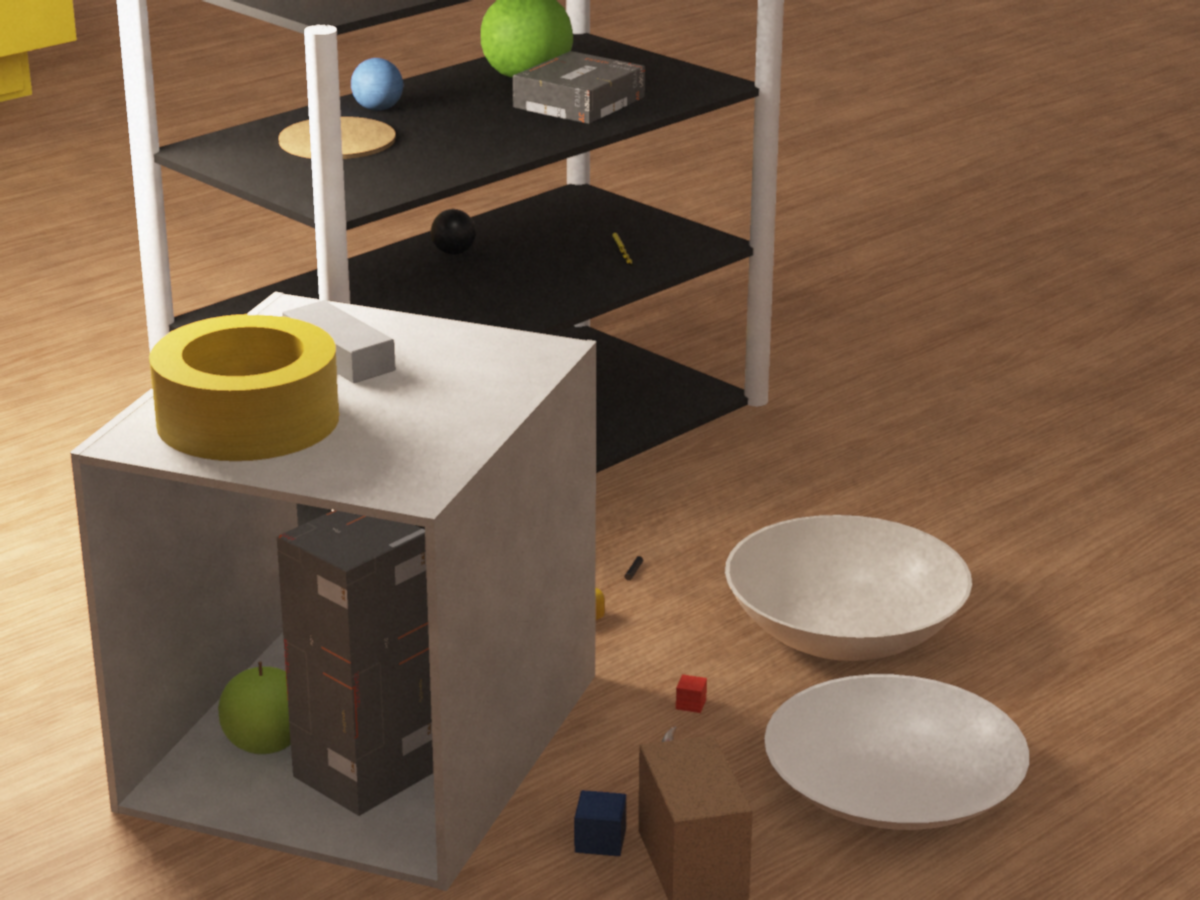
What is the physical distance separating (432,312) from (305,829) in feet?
1.762

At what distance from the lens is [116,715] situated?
150.0cm

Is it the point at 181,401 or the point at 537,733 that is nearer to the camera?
the point at 181,401

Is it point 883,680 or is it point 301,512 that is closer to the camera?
point 883,680

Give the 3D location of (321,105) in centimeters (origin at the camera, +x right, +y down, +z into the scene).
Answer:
(-19.6, -24.2, 160.9)

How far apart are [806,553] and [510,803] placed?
1.217 ft

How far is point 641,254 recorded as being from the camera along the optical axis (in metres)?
2.008

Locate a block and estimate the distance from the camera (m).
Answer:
[600,823], 1.472 m

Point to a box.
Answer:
(694, 820)

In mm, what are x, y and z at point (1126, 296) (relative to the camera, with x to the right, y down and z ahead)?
(534, -156, 2322)

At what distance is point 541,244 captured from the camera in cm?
202.9

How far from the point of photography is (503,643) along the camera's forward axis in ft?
4.849

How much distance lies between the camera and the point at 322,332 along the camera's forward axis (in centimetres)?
145.2

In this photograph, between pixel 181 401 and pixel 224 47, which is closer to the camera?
pixel 181 401

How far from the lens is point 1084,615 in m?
1.758

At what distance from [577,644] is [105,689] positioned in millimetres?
337

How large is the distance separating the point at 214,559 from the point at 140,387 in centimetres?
56.3

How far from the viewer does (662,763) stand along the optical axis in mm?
1458

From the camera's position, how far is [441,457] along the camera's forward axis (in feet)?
4.601
